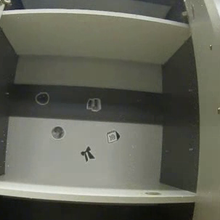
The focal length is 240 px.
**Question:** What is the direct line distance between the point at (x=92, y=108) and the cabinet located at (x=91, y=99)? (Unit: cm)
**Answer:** 3.1 cm

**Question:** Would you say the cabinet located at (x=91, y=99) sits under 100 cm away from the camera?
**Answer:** yes

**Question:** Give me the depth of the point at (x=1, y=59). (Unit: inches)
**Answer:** 22.4 in

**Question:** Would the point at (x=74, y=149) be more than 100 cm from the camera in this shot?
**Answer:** no

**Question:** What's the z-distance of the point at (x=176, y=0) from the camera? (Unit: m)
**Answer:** 0.622 m

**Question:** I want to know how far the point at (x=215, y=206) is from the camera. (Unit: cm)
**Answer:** 36.1 cm

